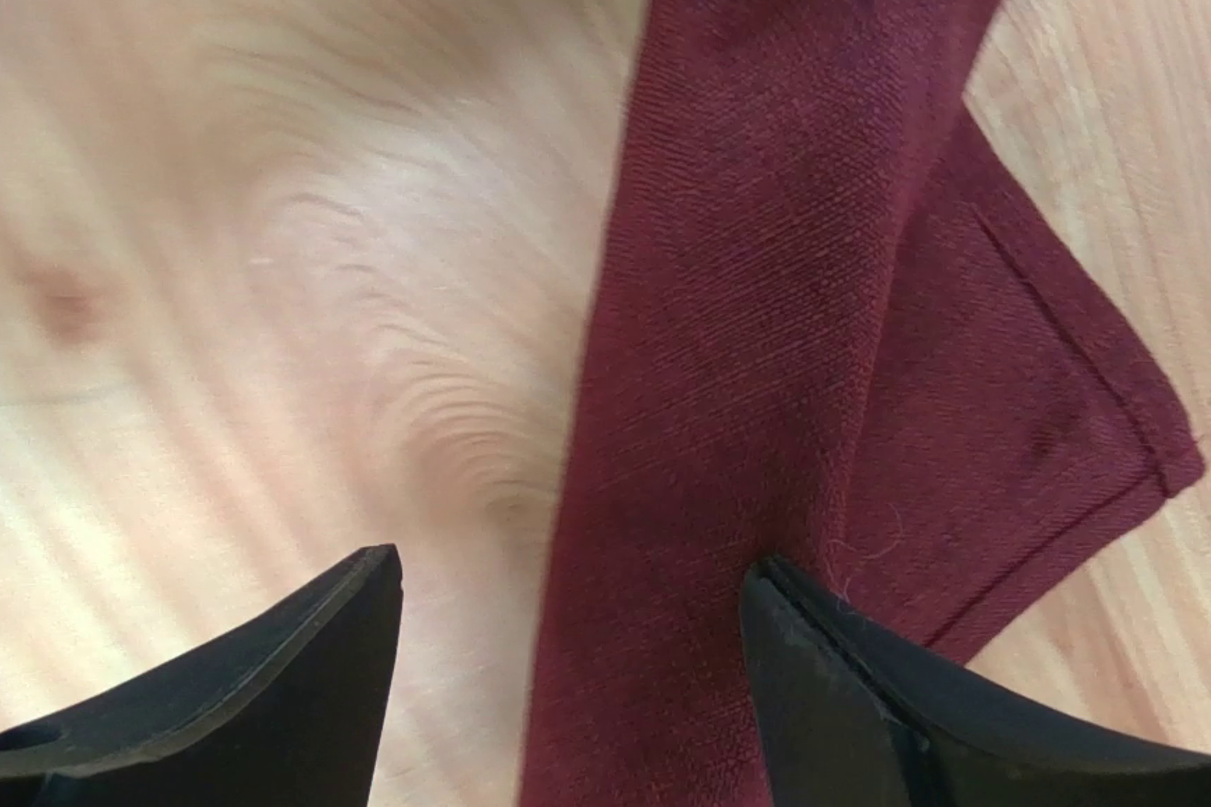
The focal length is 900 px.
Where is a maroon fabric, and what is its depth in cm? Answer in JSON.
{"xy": [879, 405], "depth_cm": 18.4}
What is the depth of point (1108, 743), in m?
0.072
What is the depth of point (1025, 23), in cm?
16.9
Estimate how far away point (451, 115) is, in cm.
16.9
